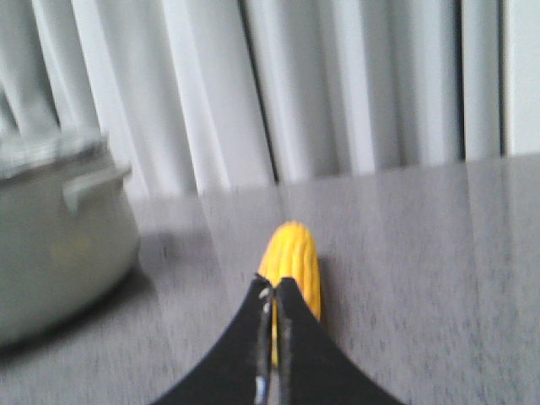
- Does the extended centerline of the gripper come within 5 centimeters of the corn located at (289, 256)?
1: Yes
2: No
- 2
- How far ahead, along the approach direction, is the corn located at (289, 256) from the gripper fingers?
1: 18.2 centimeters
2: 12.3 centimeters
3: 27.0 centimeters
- 1
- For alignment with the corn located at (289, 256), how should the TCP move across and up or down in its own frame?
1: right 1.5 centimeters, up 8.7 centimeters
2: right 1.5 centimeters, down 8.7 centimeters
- 2
